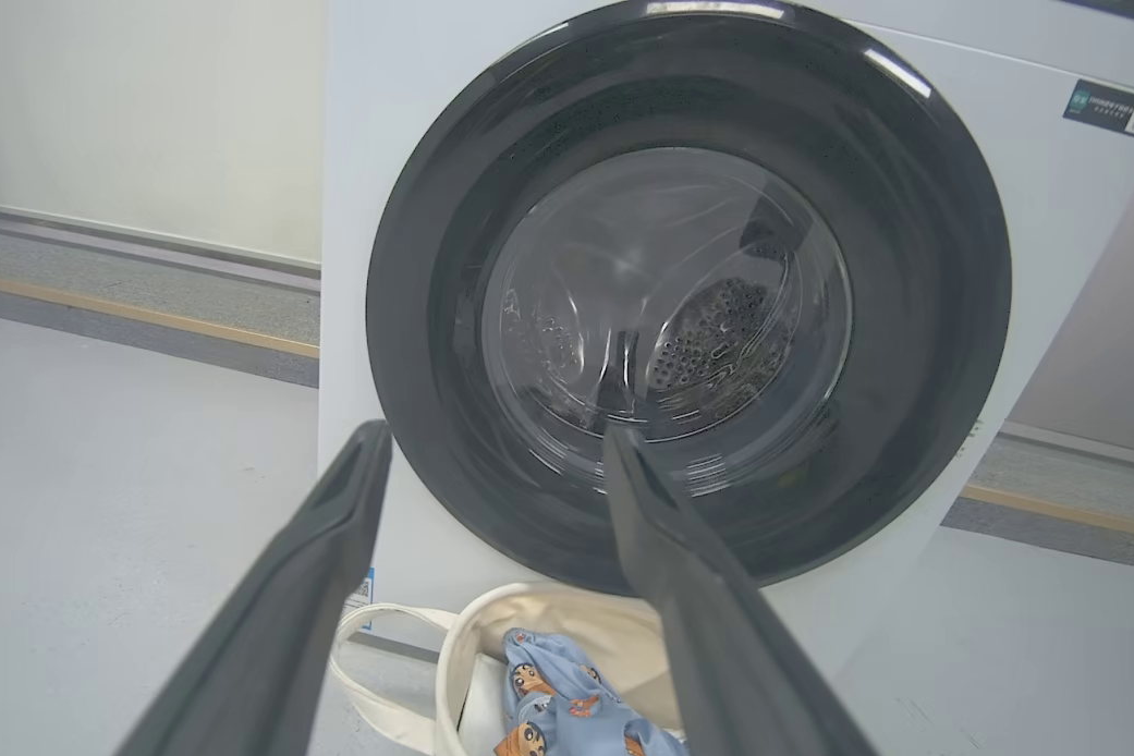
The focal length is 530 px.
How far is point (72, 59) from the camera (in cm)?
128.6
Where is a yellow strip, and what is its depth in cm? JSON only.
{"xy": [39, 290], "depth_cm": 127.5}
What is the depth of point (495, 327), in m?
0.500
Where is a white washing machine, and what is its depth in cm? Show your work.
Pixel: (717, 221)
Opposite edges: (322, 325), (1050, 338)
Size in pixels = sqrt((1050 - 322)^2 + (338 - 325)^2) = 728 px
Physical size ≈ 62.2 cm
Depth = focal length * physical size / size in pixels = 530 * 62.2 / 728 = 45.3 cm
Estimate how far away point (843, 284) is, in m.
0.404
